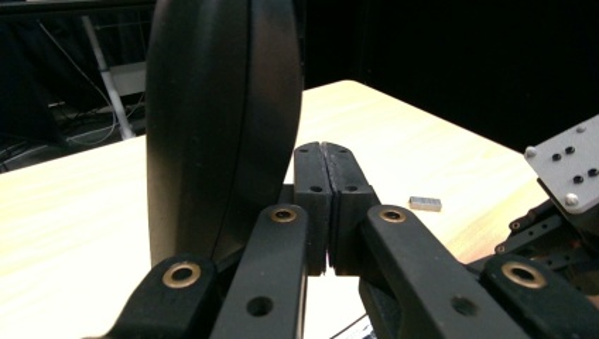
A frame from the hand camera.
How far away from the viewer does the spot at (41, 222) sit, in mm? Return JSON.
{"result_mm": 340}
Work out how far the spot at (250, 194) is from the camera's viewpoint. Give it in mm. Return JSON.
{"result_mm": 81}
I want to know how far the spot at (54, 271) is from the camera. Give it in mm. Return JSON.
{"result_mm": 291}
